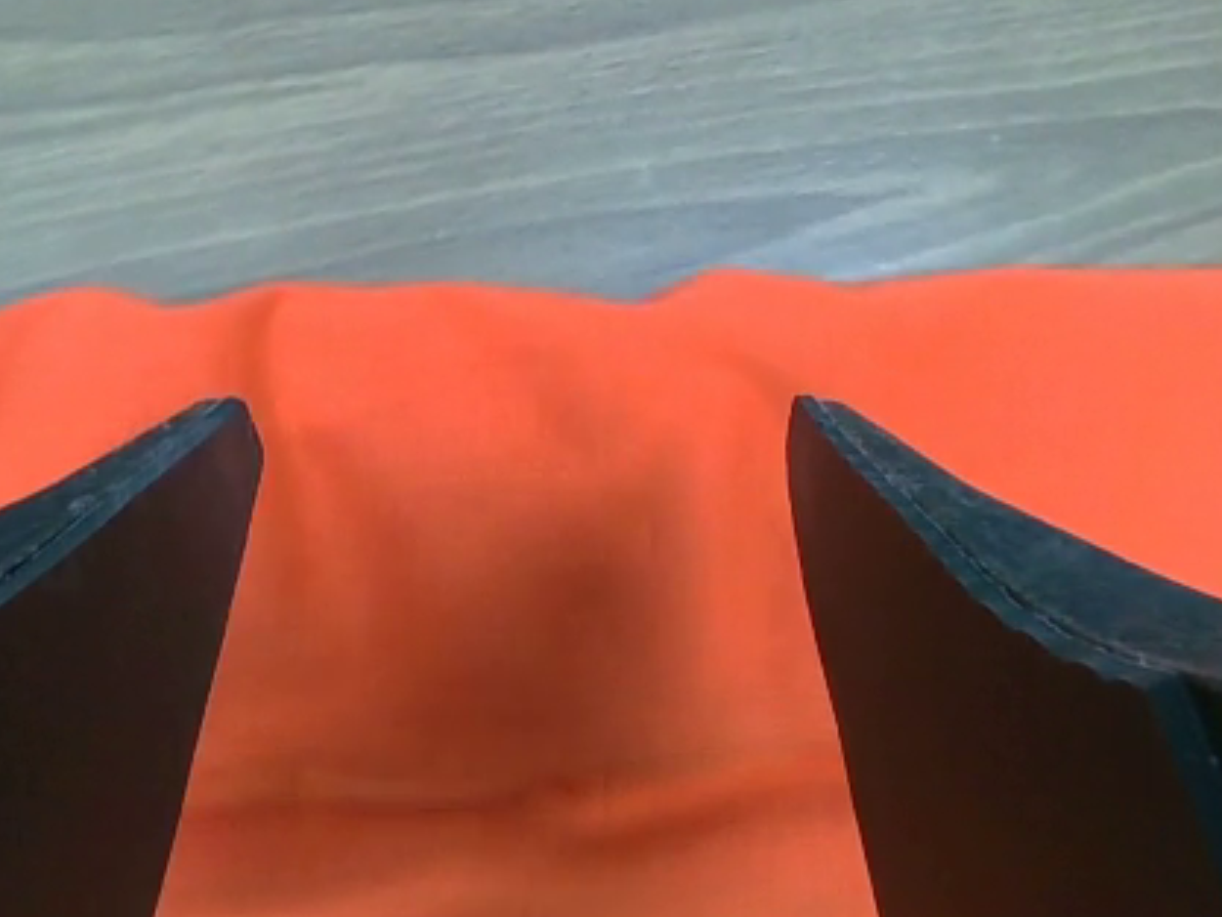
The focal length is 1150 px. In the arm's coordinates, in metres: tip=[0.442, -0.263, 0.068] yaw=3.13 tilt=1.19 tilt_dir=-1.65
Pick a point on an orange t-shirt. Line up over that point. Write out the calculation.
Orange t-shirt: pixel (520, 742)
Going straight down, the gripper lands at: (490, 469)
Gap right in the image ~ 0.005 m
Gap up in the image ~ -0.043 m
Image right, in the arm's axes = (cos(yaw), sin(yaw)) = (cos(3.13), sin(3.13)) = (-1.000, 0.012)
Image up, in the arm's axes = (-sin(yaw), cos(yaw)) = (-0.012, -1.000)
Move = gap right * image right + gap up * image up = 0.005 * (-1.000, 0.012) + (-0.043) * (-0.012, -1.000) = (-0.004, 0.043) m
New position = tip + move = (0.442, -0.263) + (-0.004, 0.043) = (0.438, -0.220) m
Length of the move = sqrt((-0.004)**2 + 0.043**2) = 0.043 m
Lined up before the move (within 0.02 m)? 0.043 >= 0.02, so no
